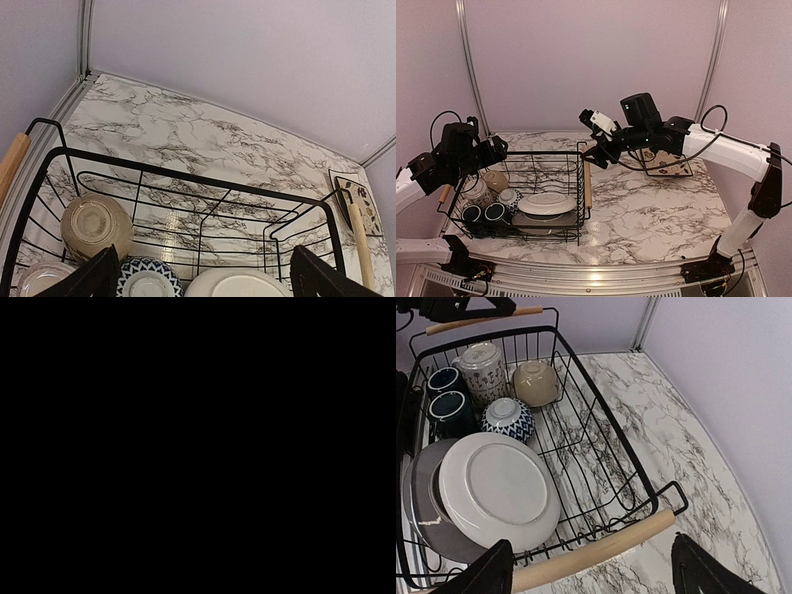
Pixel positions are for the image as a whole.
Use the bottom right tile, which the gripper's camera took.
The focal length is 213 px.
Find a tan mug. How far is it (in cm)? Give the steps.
Position in the image: (535, 381)
Opposite edges: (512, 388), (557, 378)
Size in the image = √((557 - 512)² + (388 - 378)²) = 46 px
Physical size ≈ 9.8 cm
Distance = focal length × physical size / size in the image = 213 × 9.8 / 46 = 45.4 cm
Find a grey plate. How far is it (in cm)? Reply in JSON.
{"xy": [427, 507], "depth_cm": 21.2}
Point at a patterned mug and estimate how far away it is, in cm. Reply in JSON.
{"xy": [482, 371], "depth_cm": 33.9}
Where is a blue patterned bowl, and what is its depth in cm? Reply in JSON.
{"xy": [507, 417], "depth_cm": 35.9}
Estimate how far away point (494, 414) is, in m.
0.354
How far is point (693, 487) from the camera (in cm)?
43.2
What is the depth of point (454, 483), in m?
0.228
